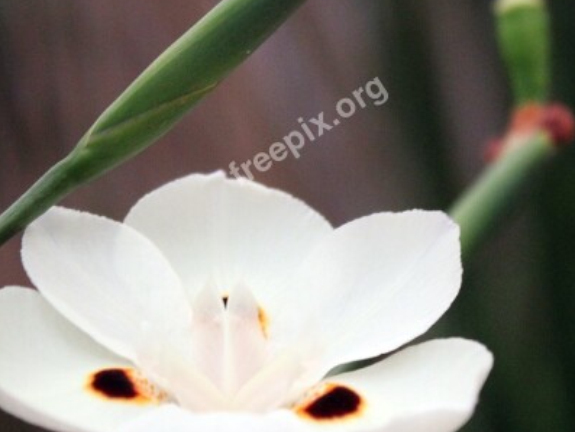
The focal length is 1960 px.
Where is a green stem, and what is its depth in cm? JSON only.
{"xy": [497, 190], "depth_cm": 25.6}
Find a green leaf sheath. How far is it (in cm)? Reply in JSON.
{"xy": [212, 50], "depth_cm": 19.8}
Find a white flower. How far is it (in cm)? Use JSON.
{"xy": [228, 331], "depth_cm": 21.7}
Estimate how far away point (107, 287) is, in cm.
21.5
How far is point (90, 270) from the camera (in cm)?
21.5
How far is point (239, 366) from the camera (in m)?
0.218
